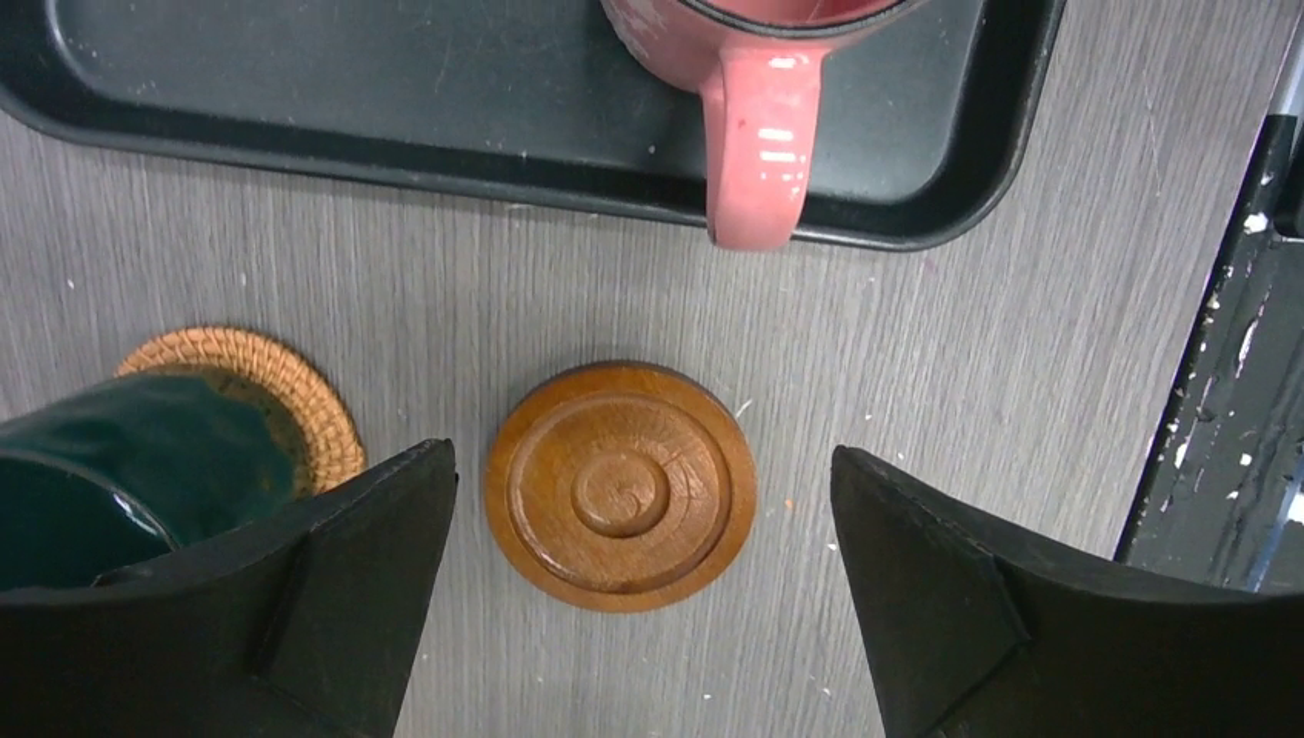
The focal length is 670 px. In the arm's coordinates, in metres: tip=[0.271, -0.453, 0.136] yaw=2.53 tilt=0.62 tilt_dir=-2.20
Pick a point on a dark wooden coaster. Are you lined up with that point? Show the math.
Dark wooden coaster: at (622, 469)
Where the gripper would land if it went straight down: (640, 346)
Error right in the picture ≈ -0.008 m
Error up in the picture ≈ -0.050 m
Picture right, in the arm's axes = (cos(yaw), sin(yaw)) = (cos(2.53), sin(2.53)) = (-0.819, 0.574)
Picture up, in the arm's axes = (-sin(yaw), cos(yaw)) = (-0.574, -0.819)
Move = error right · picture right + error up · picture up = -0.008 · (-0.819, 0.574) + (-0.050) · (-0.574, -0.819) = (0.035, 0.036) m
Target = tip + move = (0.271, -0.453) + (0.035, 0.036) = (0.306, -0.417) m
Distance to move = √(0.035² + 0.036²) = 0.050 m
Lined up (within 0.02 m)? 0.050 ≥ 0.02, so no
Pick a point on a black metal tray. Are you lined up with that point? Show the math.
Black metal tray: at (482, 99)
Where the gripper would land if it went straight down: (640, 346)
Error right in the picture ≈ -0.055 m
Error up in the picture ≈ 0.090 m
Picture right, in the arm's axes = (cos(yaw), sin(yaw)) = (cos(2.53), sin(2.53)) = (-0.819, 0.574)
Picture up, in the arm's axes = (-sin(yaw), cos(yaw)) = (-0.574, -0.819)
Move = error right · picture right + error up · picture up = -0.055 · (-0.819, 0.574) + 0.090 · (-0.574, -0.819) = (-0.007, -0.105) m
Target = tip + move = (0.271, -0.453) + (-0.007, -0.105) = (0.264, -0.558) m
Distance to move = √((-0.007)² + (-0.105)²) = 0.105 m
Lined up (within 0.02 m)? 0.105 ≥ 0.02, so no
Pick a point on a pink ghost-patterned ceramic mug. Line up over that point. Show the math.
Pink ghost-patterned ceramic mug: at (735, 49)
Where the gripper would land if it went straight down: (640, 346)
Error right in the picture ≈ 0.019 m
Error up in the picture ≈ 0.083 m
Picture right, in the arm's axes = (cos(yaw), sin(yaw)) = (cos(2.53), sin(2.53)) = (-0.819, 0.574)
Picture up, in the arm's axes = (-sin(yaw), cos(yaw)) = (-0.574, -0.819)
Move = error right · picture right + error up · picture up = 0.019 · (-0.819, 0.574) + 0.083 · (-0.574, -0.819) = (-0.063, -0.057) m
Target = tip + move = (0.271, -0.453) + (-0.063, -0.057) = (0.208, -0.510) m
Distance to move = √((-0.063)² + (-0.057)²) = 0.085 m
Lined up before the move (within 0.02 m)? 0.085 ≥ 0.02, so no
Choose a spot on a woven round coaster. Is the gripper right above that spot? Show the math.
Woven round coaster: at (228, 349)
Where the gripper would land if it went straight down: (640, 346)
Error right in the picture ≈ -0.156 m
Error up in the picture ≈ 0.001 m
Picture right, in the arm's axes = (cos(yaw), sin(yaw)) = (cos(2.53), sin(2.53)) = (-0.819, 0.574)
Picture up, in the arm's axes = (-sin(yaw), cos(yaw)) = (-0.574, -0.819)
Move = error right · picture right + error up · picture up = -0.156 · (-0.819, 0.574) + 0.001 · (-0.574, -0.819) = (0.127, -0.090) m
Target = tip + move = (0.271, -0.453) + (0.127, -0.090) = (0.398, -0.543) m
Distance to move = √(0.127² + (-0.090)²) = 0.156 m
Lined up (within 0.02 m)? 0.156 ≥ 0.02, so no
